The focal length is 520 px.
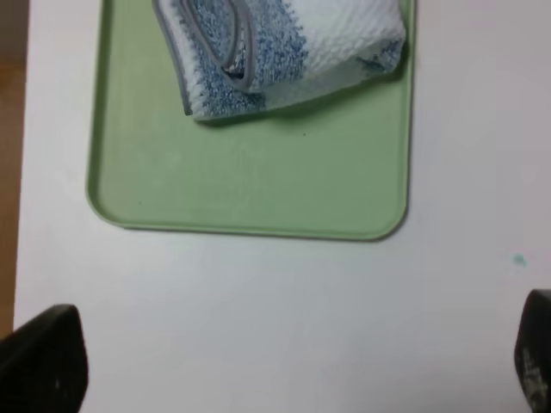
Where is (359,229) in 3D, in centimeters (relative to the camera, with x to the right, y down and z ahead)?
(6.9, 2.1, 43.2)

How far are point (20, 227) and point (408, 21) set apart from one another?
0.372 meters

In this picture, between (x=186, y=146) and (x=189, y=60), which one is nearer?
(x=189, y=60)

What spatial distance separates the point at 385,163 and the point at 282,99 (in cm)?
10.1

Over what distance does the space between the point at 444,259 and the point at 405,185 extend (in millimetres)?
68

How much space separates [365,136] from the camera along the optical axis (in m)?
0.441

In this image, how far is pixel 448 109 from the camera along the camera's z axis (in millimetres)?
443

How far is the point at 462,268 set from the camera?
1.405 feet

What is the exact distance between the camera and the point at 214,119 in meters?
0.446

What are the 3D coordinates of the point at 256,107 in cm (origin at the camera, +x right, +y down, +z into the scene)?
(-1.5, -7.9, 42.5)

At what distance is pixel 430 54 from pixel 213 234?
0.239 metres

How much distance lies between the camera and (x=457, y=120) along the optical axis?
0.441 metres

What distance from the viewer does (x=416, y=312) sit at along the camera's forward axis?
426 mm

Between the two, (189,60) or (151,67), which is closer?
(189,60)

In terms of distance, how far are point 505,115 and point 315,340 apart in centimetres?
24.4

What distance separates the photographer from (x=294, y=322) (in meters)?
0.428

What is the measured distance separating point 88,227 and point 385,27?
0.942ft

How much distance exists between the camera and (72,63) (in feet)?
1.503

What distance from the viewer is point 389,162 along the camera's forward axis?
437 millimetres

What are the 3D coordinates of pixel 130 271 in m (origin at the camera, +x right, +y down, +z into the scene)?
(-0.121, 0.056, 0.438)
